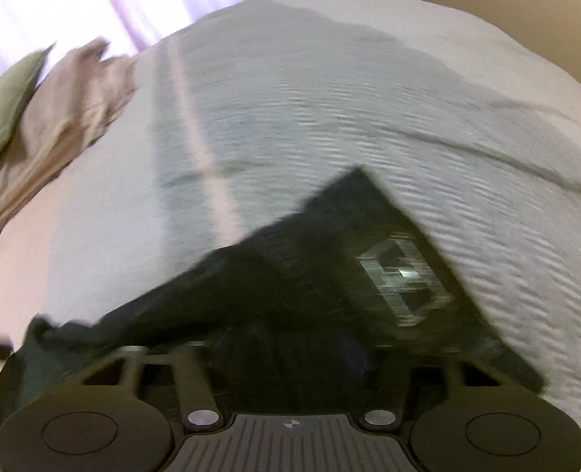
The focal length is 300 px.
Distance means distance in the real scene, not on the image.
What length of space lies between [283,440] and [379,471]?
0.065 ft

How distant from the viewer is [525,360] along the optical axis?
0.333ft

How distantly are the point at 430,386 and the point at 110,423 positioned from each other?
78 mm

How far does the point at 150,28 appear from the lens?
120.5 cm

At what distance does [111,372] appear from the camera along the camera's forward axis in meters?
0.065

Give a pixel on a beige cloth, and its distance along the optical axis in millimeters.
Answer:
(63, 114), 456 millimeters

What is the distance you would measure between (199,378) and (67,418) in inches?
1.44

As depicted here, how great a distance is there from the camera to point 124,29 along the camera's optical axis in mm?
1124

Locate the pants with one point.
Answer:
(292, 271)

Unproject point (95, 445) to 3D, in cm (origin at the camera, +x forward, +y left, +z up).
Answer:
(3.9, 3.8, -4.0)

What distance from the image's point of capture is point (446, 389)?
6.0cm

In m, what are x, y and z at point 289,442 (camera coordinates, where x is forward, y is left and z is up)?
(0.048, 0.000, -0.039)

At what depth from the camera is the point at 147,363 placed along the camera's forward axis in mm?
72

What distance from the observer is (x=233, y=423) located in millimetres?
54

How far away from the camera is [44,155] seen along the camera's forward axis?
1.407 feet

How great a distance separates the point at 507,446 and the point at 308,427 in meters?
0.044
